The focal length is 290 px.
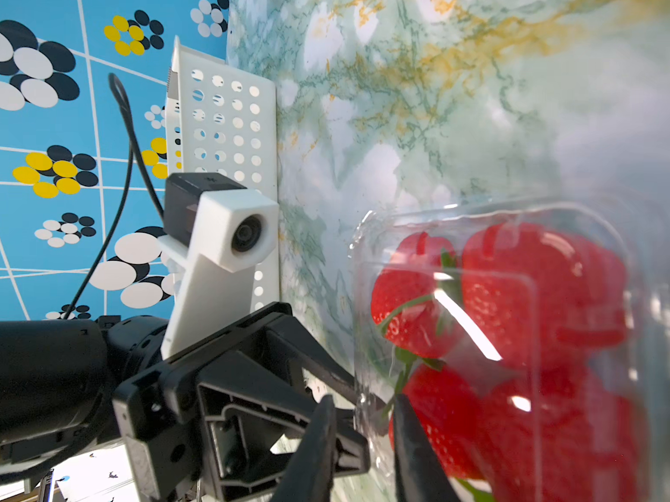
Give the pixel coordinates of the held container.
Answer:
(576, 216)

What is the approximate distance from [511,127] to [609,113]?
2.8cm

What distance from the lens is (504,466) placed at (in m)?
0.073

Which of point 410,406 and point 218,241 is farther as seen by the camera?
point 218,241

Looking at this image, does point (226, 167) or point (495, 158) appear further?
point (226, 167)

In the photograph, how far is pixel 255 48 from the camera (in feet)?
1.096

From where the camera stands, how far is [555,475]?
65 millimetres

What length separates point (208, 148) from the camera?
258 millimetres

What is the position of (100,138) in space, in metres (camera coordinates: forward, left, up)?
(0.494, 0.377, 0.171)

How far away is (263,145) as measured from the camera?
0.282 meters

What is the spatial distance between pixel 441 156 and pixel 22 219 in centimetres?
68.9

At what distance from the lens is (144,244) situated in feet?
2.022

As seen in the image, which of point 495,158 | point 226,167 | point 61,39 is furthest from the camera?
point 61,39

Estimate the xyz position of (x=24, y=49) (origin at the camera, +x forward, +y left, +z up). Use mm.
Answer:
(405, 404, 245)

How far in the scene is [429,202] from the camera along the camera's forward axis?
132mm

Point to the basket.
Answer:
[231,118]

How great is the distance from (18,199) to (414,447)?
68.9 centimetres

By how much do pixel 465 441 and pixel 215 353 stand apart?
0.382 feet

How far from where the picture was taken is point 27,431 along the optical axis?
6.17 inches
